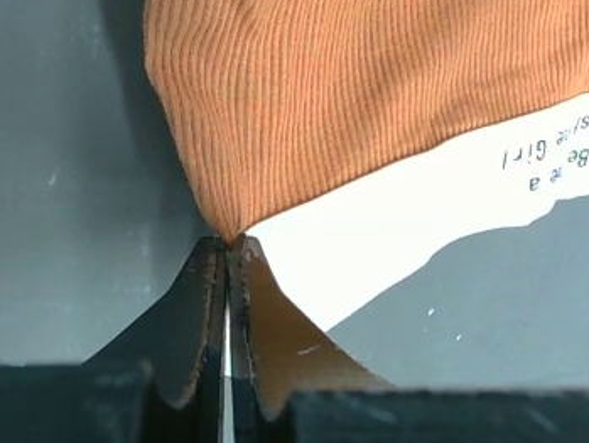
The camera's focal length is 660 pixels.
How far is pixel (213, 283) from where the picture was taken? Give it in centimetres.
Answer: Around 11.5 cm.
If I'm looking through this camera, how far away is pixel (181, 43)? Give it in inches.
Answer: 5.0 in from the camera.
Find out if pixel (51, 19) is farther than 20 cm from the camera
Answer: No.
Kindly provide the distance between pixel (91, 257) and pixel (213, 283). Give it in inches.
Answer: Estimated: 2.0 in.
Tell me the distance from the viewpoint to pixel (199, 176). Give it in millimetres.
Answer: 141 mm or so.
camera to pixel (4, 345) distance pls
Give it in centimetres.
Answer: I'd say 15.1 cm.
